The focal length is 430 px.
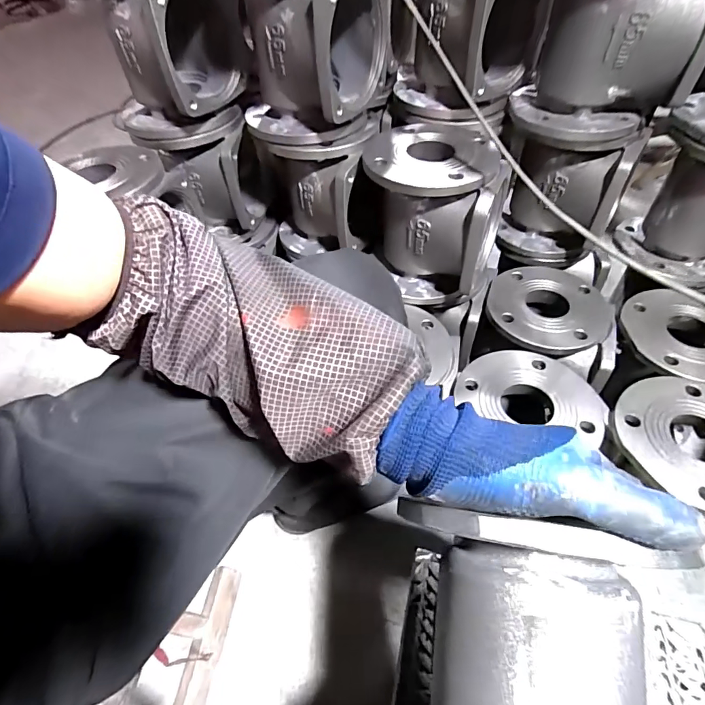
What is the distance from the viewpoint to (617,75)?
0.532 meters

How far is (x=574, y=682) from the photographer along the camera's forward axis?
21.9 cm

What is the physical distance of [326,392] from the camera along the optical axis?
0.235 meters

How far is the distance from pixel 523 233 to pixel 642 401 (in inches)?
13.47

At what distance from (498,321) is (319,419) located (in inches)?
18.75

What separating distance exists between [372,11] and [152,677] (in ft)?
2.900

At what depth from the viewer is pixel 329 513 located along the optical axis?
1.822ft

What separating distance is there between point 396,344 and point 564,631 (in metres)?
0.172

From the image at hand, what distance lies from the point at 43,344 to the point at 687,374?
3.879 ft

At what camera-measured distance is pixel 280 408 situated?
0.235m

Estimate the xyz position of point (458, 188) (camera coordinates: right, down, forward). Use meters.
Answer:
(0.130, -0.201, 0.530)

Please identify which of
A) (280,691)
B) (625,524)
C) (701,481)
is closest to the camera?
(625,524)

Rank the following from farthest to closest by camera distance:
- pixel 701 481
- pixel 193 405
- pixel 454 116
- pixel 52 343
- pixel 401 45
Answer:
pixel 52 343
pixel 401 45
pixel 454 116
pixel 701 481
pixel 193 405

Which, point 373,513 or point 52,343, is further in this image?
point 52,343

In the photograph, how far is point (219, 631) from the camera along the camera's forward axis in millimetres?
551

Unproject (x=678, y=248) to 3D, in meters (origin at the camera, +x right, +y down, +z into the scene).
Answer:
(0.495, -0.157, 0.657)

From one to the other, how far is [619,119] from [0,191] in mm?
671

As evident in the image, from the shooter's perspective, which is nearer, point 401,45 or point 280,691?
point 280,691

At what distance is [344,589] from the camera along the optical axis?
60.0cm

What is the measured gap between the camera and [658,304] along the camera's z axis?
2.101 feet

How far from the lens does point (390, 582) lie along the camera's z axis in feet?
1.966

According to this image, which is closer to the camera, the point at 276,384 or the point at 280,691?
the point at 276,384

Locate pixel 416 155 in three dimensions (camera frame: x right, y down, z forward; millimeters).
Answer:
(85, -263, 576)
